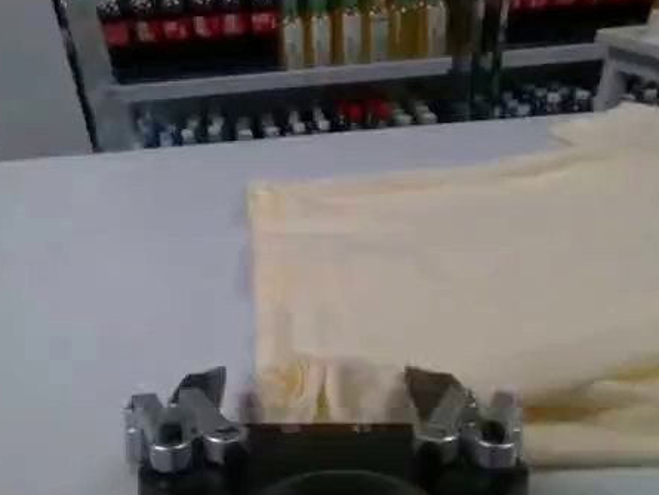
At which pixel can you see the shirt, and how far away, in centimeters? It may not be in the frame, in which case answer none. (508,261), 33.5 centimeters
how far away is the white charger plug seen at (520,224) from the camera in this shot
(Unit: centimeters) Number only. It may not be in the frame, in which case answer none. none
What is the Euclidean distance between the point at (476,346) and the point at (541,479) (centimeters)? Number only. 7.9
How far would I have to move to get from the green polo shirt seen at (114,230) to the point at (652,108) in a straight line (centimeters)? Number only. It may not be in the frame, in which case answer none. none
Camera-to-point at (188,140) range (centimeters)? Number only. 126.1
